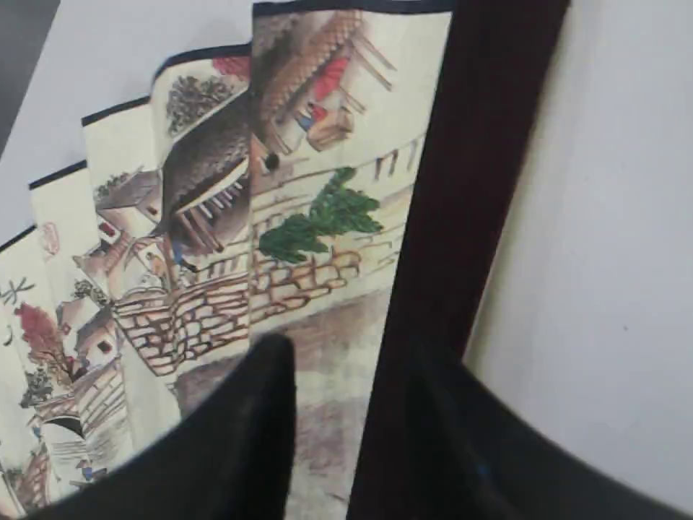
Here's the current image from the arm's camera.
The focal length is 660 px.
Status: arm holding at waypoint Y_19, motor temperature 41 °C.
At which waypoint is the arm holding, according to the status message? Y_19
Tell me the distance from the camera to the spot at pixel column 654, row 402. Around 13.4 cm.
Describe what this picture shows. A partly opened folding fan with a painted scene of houses and stone walls lies on a pale surface, with dark blurry gripper fingers in front of it.
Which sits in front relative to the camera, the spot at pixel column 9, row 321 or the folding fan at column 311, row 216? The folding fan at column 311, row 216.
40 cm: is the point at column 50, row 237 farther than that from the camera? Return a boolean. False
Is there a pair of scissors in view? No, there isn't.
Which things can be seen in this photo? A painted folding fan with a dark outer guard, a pale surface and two blurry dark gripper fingers.
